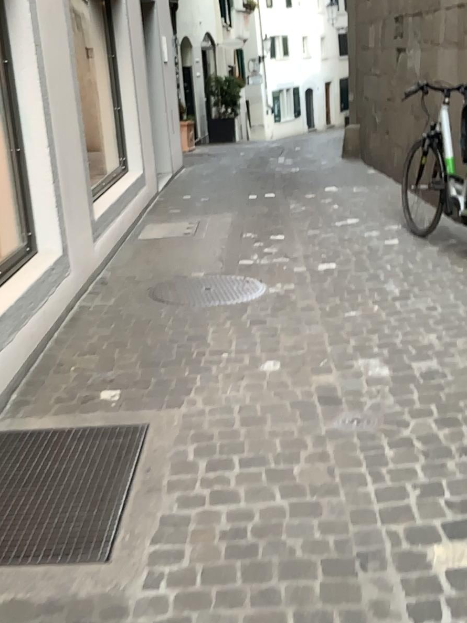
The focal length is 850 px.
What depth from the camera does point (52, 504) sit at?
9.44ft

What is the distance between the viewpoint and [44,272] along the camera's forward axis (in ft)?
15.1

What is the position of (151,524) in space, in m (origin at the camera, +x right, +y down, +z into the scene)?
(-0.26, 0.67, 2.72)

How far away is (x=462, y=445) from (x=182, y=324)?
6.49ft

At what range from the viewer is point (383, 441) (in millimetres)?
3104

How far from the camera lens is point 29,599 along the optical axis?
7.89ft

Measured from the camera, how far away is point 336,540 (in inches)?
100

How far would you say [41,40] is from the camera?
453 cm

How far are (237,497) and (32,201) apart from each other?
2.60 metres

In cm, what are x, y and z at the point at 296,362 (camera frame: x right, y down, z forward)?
(29, 24, 396)

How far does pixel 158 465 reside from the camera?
3094 millimetres

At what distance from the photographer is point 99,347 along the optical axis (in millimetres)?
4346

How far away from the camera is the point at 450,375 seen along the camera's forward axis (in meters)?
3.62

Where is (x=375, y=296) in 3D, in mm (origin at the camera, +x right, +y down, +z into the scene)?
(804, -88, 4808)

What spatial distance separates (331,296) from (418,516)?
238 cm
